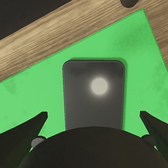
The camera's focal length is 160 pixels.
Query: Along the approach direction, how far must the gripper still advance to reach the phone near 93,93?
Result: About 7.5 cm.
